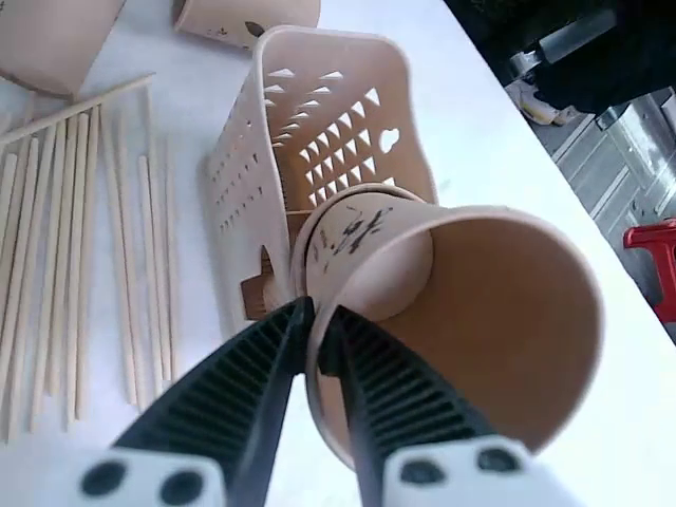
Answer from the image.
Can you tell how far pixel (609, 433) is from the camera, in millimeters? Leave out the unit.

482

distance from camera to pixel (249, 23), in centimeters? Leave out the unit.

33.5

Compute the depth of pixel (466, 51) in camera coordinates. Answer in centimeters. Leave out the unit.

49.7

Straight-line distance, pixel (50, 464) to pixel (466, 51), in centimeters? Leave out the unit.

49.4

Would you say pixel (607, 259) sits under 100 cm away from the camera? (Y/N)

Y

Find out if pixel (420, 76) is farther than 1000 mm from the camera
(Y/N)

N

